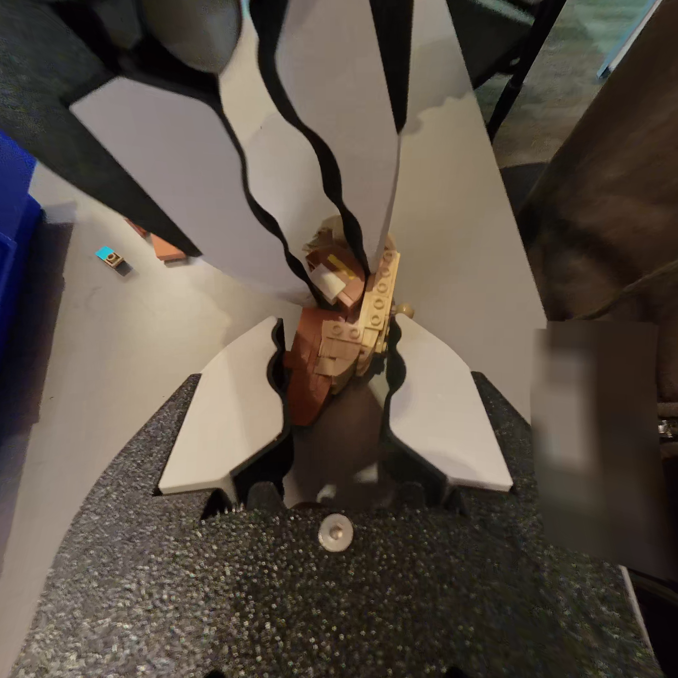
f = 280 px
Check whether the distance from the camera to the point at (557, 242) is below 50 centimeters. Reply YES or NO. YES
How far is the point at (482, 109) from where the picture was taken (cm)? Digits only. 140.2
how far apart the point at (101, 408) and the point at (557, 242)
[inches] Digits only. 11.9
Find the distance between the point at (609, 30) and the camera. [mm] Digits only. 1696
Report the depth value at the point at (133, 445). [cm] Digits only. 6.9
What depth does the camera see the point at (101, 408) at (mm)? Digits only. 149
